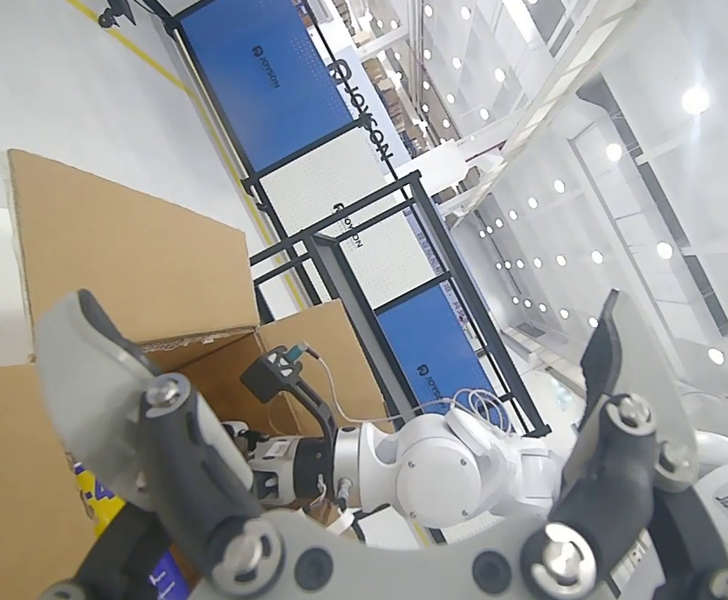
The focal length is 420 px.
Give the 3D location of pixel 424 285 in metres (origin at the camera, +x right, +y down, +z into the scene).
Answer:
(0.472, -0.112, 3.240)

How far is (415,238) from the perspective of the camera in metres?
3.306

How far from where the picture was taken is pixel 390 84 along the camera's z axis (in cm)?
623.7

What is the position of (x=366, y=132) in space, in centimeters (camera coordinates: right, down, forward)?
(1.4, -129.6, 318.8)

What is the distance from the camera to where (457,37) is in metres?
6.085

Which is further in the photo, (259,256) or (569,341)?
(569,341)

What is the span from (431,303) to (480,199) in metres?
4.474

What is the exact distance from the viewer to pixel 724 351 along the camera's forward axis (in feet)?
17.608

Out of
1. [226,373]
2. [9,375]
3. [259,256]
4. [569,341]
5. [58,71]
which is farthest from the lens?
[569,341]

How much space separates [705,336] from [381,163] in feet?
18.153

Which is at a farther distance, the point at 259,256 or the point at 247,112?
the point at 247,112

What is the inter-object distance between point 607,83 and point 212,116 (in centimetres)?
511.6

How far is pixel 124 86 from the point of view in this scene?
224.1cm

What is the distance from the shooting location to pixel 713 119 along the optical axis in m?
4.218

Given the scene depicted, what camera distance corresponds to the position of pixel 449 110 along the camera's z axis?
6.577 meters

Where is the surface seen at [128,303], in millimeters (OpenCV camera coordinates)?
(-166, 2, 308)

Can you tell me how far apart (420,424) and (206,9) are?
4.000 m

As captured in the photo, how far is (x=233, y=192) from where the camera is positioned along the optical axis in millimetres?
3065

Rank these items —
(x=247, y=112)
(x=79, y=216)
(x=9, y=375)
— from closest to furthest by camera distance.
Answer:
(x=9, y=375) → (x=79, y=216) → (x=247, y=112)

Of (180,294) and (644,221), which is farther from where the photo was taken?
(644,221)

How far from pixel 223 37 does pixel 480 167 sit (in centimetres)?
467.7

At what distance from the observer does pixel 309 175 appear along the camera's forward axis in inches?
129.35

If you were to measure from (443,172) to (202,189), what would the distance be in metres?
4.634
